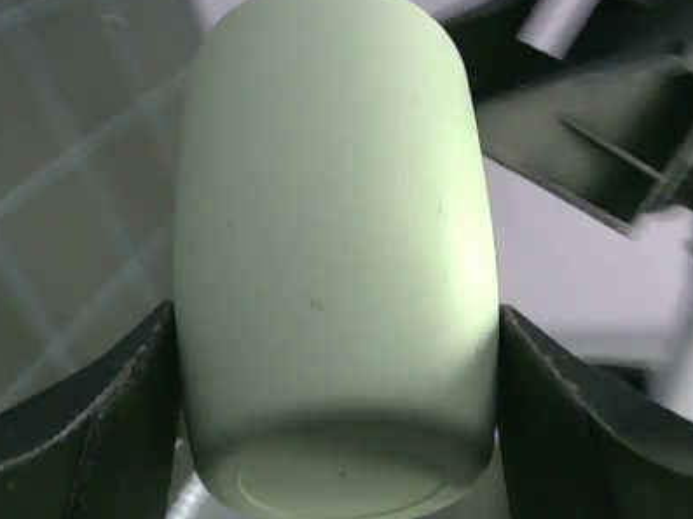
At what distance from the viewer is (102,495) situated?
0.091 metres

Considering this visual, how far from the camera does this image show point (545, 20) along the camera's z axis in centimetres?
30.9

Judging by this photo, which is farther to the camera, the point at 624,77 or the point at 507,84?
the point at 507,84

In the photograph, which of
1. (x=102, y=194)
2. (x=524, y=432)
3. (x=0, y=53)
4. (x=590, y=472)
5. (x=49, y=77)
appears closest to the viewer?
(x=590, y=472)

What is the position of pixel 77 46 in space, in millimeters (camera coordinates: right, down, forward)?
(-212, -168, 533)

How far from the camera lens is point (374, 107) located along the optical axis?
0.414 ft

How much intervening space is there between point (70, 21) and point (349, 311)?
0.507 metres

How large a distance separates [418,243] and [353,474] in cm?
4.2

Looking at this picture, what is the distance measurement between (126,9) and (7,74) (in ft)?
0.483

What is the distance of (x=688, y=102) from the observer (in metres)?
0.236

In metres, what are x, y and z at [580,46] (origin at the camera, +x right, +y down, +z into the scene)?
(0.105, -0.096, 0.302)

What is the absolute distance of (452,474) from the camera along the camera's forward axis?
4.86 inches

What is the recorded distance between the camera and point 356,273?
0.368 ft

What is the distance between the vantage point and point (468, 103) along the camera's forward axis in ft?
0.490

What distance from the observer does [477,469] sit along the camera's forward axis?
4.89 inches

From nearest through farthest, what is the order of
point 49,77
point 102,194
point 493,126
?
point 493,126 < point 49,77 < point 102,194

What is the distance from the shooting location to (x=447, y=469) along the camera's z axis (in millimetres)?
122

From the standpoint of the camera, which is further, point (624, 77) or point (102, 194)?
point (102, 194)

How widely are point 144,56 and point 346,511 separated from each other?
1.806ft

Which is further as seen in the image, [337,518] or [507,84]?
[507,84]

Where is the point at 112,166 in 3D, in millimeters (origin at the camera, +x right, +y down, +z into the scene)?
(-193, -77, 564)

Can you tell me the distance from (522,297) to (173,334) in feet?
2.622

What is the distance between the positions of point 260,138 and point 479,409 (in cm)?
6.1
